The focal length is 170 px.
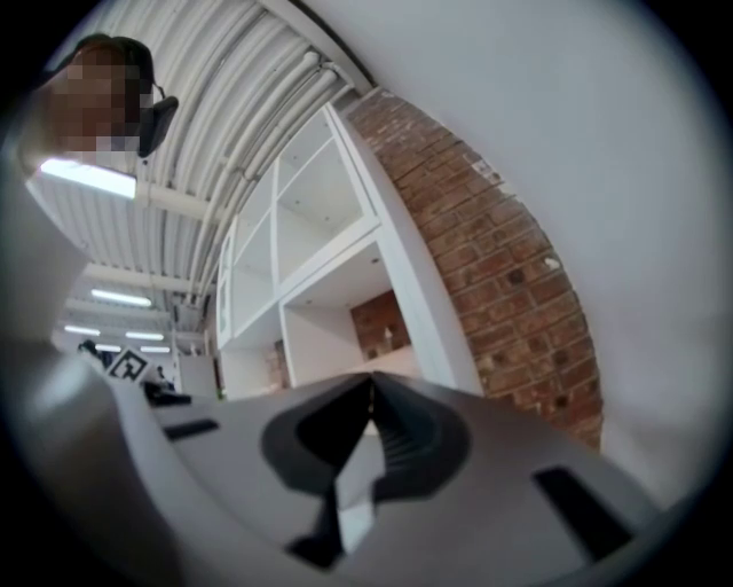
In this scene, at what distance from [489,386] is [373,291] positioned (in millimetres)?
390

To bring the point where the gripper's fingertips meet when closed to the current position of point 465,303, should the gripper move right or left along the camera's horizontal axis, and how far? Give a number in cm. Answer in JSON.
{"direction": "right", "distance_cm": 26.0}

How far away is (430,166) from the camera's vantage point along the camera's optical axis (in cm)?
51.5

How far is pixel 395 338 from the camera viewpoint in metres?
0.52

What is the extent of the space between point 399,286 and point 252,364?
998mm

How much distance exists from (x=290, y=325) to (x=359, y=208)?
0.45 meters

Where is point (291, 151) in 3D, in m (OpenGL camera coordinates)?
(-0.308, 0.548, -0.542)

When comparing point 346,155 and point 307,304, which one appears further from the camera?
point 307,304

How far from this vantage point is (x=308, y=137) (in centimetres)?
50.9

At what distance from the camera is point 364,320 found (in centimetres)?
59.1

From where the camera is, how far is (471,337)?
0.40m

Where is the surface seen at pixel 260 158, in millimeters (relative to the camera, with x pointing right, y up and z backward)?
(-775, 938, -934)

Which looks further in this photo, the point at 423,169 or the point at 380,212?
the point at 423,169

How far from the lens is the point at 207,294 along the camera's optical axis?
2.45 m

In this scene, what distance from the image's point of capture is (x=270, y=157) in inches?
41.44

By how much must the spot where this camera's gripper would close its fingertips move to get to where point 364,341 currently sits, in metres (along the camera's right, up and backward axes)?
(-0.008, -0.122, -0.474)

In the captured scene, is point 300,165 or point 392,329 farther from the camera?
point 300,165

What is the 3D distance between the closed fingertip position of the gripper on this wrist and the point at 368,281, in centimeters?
25.9

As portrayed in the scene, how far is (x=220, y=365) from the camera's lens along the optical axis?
182.5cm

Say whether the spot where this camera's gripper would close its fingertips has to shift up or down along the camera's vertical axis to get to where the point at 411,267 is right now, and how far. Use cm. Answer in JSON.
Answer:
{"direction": "up", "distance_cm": 7.9}

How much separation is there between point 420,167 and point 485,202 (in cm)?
26.9

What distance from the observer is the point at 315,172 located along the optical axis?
0.41m

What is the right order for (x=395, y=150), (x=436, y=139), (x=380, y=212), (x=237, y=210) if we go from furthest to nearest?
1. (x=237, y=210)
2. (x=395, y=150)
3. (x=436, y=139)
4. (x=380, y=212)

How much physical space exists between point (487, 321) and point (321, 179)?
587 mm

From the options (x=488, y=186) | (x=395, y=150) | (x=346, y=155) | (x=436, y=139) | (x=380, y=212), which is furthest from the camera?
(x=395, y=150)

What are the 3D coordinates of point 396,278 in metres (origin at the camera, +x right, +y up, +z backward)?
(0.033, 0.014, -0.201)

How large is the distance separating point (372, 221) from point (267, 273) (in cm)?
73.4
